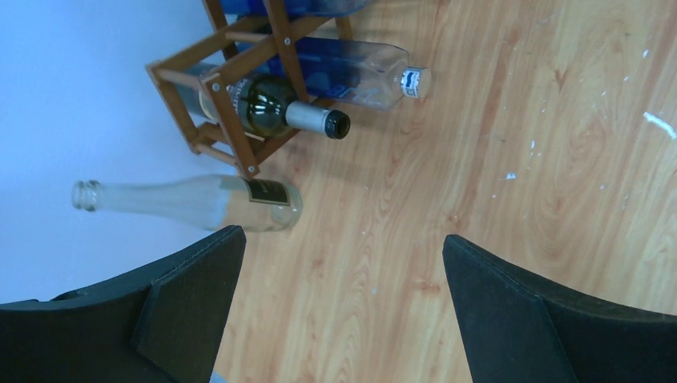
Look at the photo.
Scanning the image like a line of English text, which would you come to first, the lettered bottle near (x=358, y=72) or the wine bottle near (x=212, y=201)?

The wine bottle

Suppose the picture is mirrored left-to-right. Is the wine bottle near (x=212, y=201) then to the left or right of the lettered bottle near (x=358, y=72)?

Right

